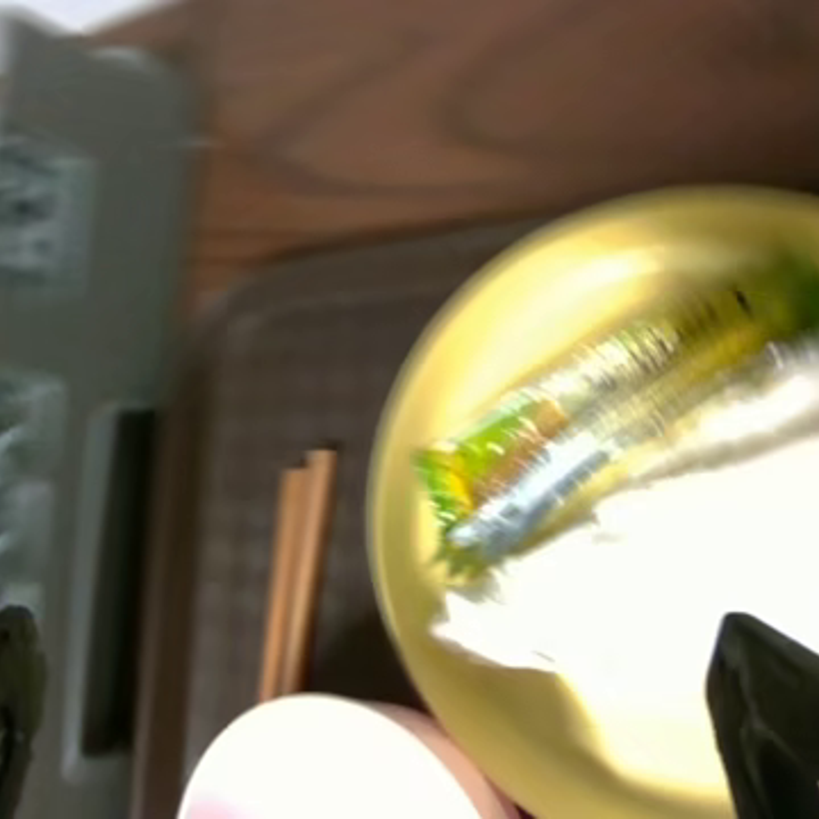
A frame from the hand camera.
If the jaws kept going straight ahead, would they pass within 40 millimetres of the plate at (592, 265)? no
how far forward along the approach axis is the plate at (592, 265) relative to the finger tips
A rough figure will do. About 16 centimetres.
